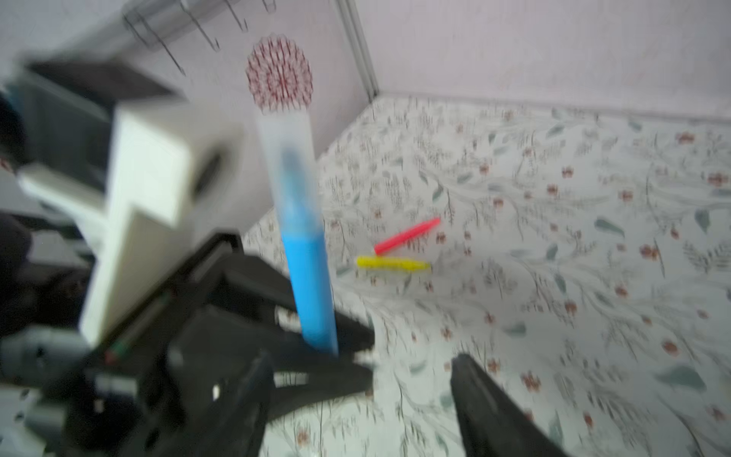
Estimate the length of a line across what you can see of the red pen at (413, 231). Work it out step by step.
True span ≈ 12.0 cm
Opposite edges: (374, 251), (440, 218)
Span in the image = √((440 - 374)² + (251 - 218)²) = 74 px
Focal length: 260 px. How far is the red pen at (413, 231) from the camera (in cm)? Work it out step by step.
Depth = focal length · true span / span in the image = 260 · 12.0 / 74 = 42.2 cm
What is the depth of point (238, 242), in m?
0.157
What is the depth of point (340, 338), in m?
0.123
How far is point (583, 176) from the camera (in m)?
0.378
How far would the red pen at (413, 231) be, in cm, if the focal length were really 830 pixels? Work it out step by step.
Depth = focal length · true span / span in the image = 830 · 12.0 / 74 = 134.6 cm
